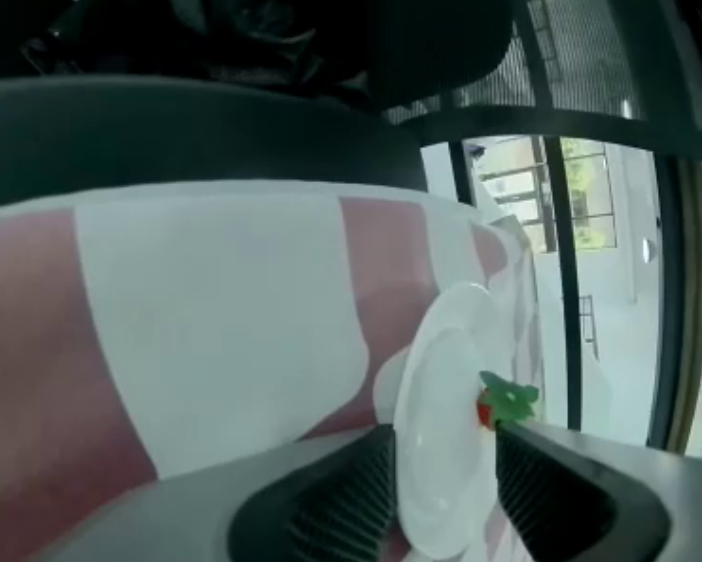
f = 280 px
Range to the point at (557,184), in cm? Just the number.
40.7
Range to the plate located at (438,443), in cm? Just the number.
13.6
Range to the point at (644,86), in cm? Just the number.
17.0
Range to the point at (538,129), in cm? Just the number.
25.1
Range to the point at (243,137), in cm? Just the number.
8.6
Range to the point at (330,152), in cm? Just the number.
11.2
